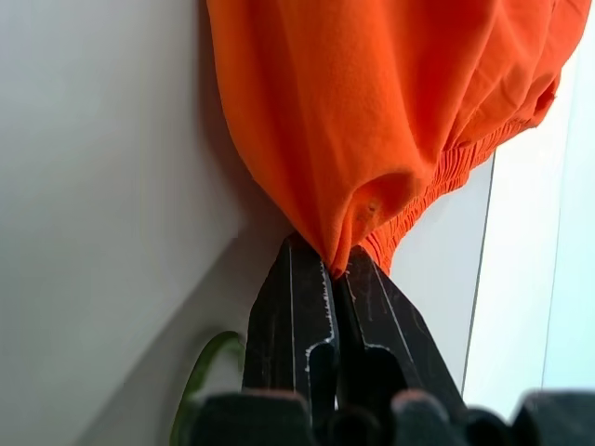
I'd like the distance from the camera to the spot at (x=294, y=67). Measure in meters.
About 0.067 m.
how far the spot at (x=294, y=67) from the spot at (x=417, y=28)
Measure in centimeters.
About 3.1 cm.
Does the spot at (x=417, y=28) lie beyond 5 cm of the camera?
Yes.
